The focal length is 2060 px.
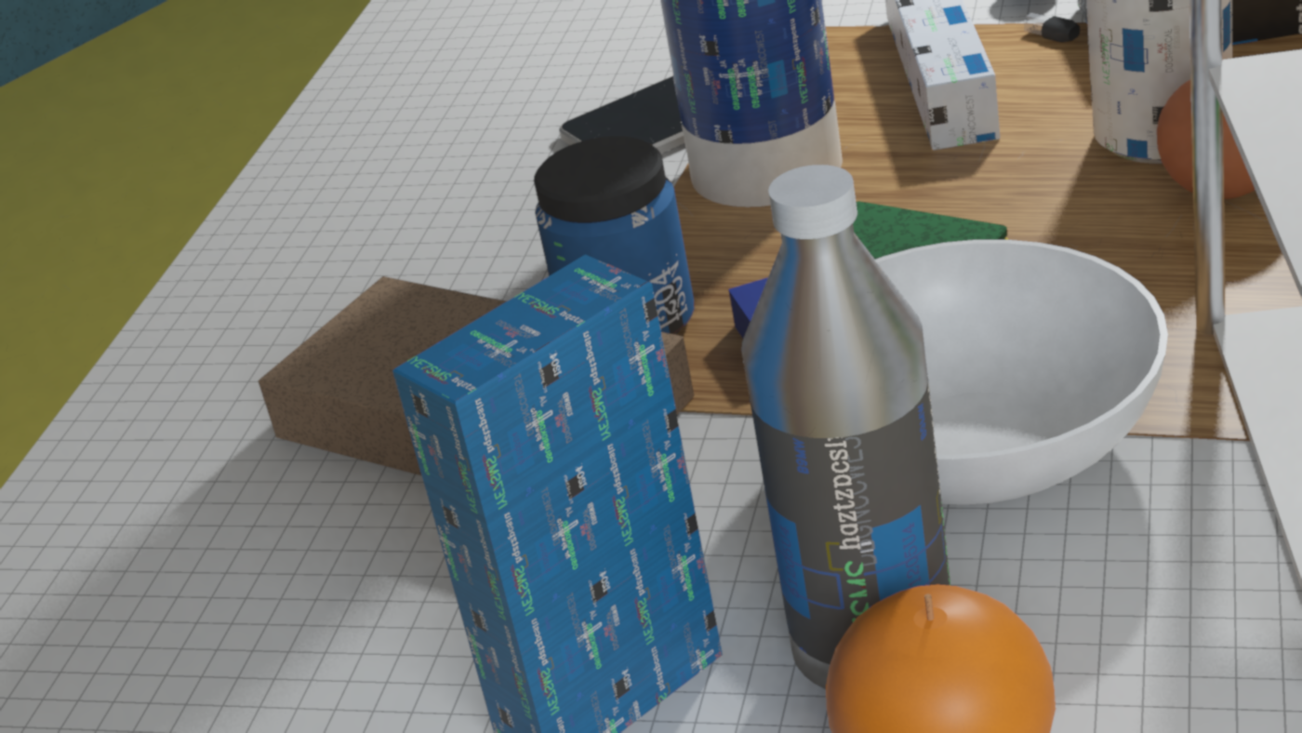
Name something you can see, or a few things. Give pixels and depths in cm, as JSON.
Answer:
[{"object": "box", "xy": [946, 71], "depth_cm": 116.7}, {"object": "plug", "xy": [1052, 27], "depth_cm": 126.2}]

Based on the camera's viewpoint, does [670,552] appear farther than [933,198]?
No

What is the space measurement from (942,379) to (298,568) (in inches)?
12.38

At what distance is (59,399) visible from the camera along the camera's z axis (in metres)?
2.560

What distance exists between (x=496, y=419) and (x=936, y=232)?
39.4 cm

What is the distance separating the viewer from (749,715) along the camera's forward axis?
0.820m

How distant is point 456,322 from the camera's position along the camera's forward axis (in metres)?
1.036

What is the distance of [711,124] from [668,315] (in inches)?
5.76

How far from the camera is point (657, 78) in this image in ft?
4.333

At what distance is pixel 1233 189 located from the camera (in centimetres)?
105.7

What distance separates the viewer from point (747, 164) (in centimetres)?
114.4

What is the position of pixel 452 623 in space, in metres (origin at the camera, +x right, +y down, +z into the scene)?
(-0.087, 0.112, 0.898)

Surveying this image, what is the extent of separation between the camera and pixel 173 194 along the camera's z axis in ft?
9.798

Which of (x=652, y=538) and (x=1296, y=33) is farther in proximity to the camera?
(x=1296, y=33)

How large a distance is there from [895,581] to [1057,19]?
58.5 centimetres

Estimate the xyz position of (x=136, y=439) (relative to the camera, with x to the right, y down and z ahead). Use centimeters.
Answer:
(-26.6, 3.8, 106.4)

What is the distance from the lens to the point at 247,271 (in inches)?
47.08

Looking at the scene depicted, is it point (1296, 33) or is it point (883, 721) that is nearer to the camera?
point (883, 721)
